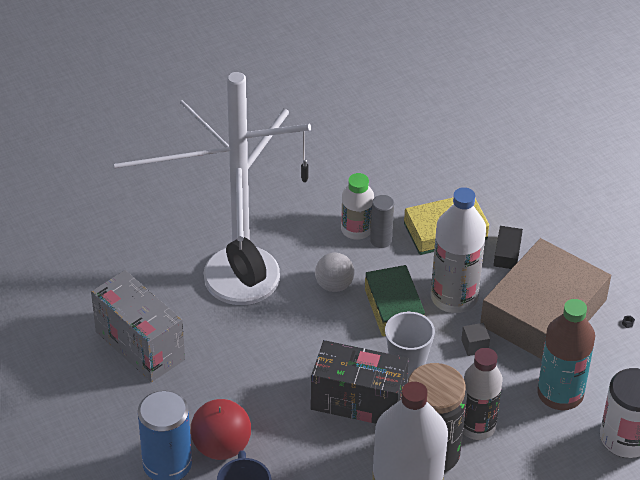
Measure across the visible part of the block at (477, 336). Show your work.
Actual size: about 3.7 cm
Edge pixels: (463, 342), (487, 333)
Apparent size = sqrt((487 - 463)^2 + (342 - 333)^2) = 26 px
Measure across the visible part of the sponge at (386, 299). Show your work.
Actual size: about 6.8 cm
Edge pixels: (371, 305), (415, 289)
Apparent size = sqrt((415 - 371)^2 + (305 - 289)^2) = 47 px
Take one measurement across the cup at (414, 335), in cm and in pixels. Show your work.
Actual size: about 7.2 cm
Edge pixels: (391, 353), (431, 323)
Apparent size = sqrt((431 - 391)^2 + (353 - 323)^2) = 50 px
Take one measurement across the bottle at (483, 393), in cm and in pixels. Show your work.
Actual size: about 4.4 cm
Edge pixels: (467, 393), (500, 394)
Apparent size = sqrt((500 - 467)^2 + (394 - 393)^2) = 33 px
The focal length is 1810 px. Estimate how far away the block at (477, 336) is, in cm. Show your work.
Depth = focal length * actual size / apparent size = 1810 * 3.7 / 26 = 257.6 cm
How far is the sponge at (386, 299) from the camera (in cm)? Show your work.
Depth = focal length * actual size / apparent size = 1810 * 6.8 / 47 = 261.9 cm
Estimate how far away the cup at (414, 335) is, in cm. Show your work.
Depth = focal length * actual size / apparent size = 1810 * 7.2 / 50 = 260.6 cm
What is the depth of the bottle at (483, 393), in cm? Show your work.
Depth = focal length * actual size / apparent size = 1810 * 4.4 / 33 = 241.3 cm
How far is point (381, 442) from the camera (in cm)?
216.3
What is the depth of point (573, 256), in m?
2.621
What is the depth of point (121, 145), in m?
2.850
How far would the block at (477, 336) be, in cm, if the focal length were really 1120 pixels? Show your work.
Depth = focal length * actual size / apparent size = 1120 * 3.7 / 26 = 159.4 cm
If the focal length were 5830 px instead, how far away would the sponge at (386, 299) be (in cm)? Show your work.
Depth = focal length * actual size / apparent size = 5830 * 6.8 / 47 = 843.5 cm
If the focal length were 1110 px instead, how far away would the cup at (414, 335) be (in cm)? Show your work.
Depth = focal length * actual size / apparent size = 1110 * 7.2 / 50 = 159.8 cm
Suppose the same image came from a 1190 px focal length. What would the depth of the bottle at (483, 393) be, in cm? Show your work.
Depth = focal length * actual size / apparent size = 1190 * 4.4 / 33 = 158.7 cm
